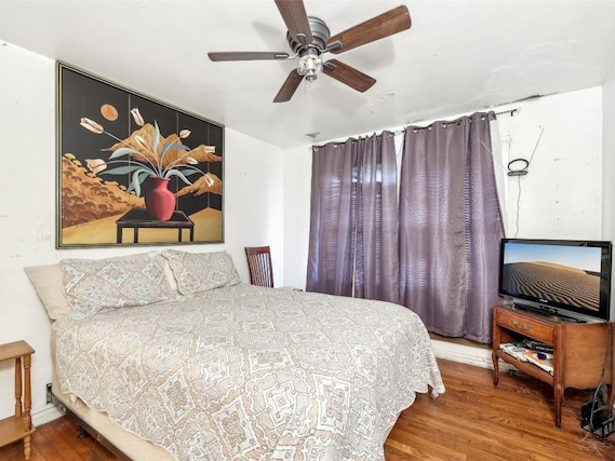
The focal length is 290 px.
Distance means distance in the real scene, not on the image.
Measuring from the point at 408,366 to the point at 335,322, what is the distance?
0.53m

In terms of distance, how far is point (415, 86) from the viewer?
7.96 feet

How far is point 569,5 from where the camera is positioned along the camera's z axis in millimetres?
1556

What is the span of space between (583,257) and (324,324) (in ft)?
6.16

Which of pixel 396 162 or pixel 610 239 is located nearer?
pixel 610 239

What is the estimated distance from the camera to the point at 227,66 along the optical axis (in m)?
2.12

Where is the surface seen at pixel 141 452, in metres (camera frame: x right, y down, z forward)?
(-0.79, 1.05, 1.40)

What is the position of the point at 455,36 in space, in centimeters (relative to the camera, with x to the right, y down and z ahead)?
(90, -118, 179)

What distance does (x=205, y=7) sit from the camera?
5.13 ft

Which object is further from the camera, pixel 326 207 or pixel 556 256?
pixel 326 207

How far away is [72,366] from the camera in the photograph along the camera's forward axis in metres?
1.70

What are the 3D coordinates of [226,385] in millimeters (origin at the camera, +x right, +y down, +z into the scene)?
(-311, 598, 1136)

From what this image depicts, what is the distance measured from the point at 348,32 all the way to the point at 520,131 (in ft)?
7.18

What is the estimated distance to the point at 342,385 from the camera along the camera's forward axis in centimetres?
112

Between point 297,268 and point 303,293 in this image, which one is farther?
point 297,268

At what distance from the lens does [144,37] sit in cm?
182

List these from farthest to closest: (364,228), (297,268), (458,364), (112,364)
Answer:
(297,268) > (364,228) > (458,364) > (112,364)

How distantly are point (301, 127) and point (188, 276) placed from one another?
2.02 meters

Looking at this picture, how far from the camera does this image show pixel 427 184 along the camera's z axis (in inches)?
120

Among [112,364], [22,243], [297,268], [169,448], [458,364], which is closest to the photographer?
[169,448]

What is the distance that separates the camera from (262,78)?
2274 mm

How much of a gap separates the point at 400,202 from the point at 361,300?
1430 mm

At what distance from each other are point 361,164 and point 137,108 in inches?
91.6
